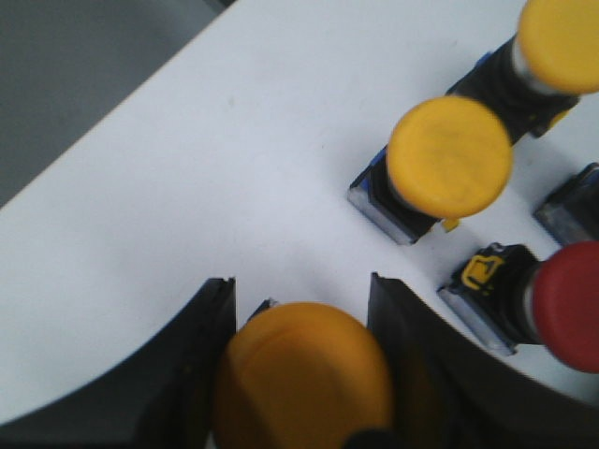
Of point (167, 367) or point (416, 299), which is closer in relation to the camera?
point (167, 367)

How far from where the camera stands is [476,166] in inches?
5.45

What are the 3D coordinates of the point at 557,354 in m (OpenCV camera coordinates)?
(0.073, 0.043, 0.132)

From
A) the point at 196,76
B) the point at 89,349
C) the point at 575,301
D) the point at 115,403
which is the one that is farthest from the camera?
the point at 196,76

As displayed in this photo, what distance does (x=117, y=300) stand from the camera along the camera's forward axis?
0.20 metres

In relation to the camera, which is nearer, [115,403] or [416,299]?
[115,403]

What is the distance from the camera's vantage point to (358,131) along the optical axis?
0.715 feet

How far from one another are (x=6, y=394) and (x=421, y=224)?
0.18 meters

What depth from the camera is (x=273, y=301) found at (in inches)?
7.63

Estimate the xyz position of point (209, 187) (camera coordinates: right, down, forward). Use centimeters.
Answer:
(-4.2, -0.7, 21.1)

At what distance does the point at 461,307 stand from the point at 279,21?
15.6 cm

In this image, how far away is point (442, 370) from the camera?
0.08m

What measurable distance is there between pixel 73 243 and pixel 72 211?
0.047 ft

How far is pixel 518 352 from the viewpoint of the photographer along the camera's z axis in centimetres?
20.4

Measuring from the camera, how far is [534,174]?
0.22 meters

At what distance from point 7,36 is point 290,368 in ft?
3.86

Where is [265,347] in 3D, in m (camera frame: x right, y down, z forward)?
(-0.008, 0.031, 0.099)

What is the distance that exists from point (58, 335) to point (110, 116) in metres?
0.10

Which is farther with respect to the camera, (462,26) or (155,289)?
(462,26)

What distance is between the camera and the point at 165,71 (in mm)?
218

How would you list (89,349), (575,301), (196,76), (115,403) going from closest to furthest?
1. (115,403)
2. (575,301)
3. (89,349)
4. (196,76)

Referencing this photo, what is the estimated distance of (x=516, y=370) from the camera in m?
0.08

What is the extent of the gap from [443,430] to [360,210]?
134mm
